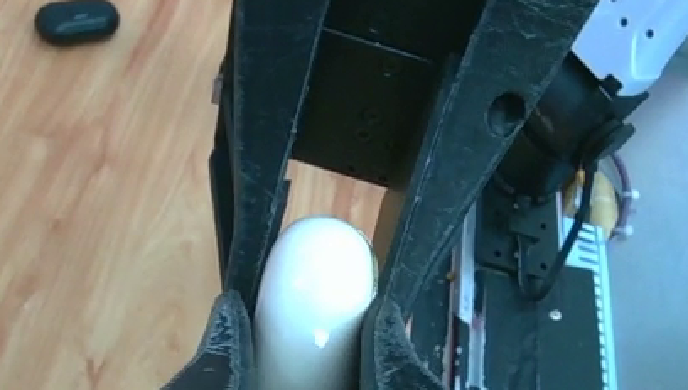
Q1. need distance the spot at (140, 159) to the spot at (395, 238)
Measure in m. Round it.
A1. 0.42 meters

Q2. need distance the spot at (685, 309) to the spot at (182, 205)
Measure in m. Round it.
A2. 0.42 meters

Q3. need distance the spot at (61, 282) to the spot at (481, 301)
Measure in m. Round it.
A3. 0.31 meters

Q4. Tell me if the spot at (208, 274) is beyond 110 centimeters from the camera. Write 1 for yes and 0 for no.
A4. 0

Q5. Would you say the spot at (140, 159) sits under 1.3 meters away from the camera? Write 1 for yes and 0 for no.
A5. 1

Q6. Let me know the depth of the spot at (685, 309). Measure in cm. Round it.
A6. 61 centimeters

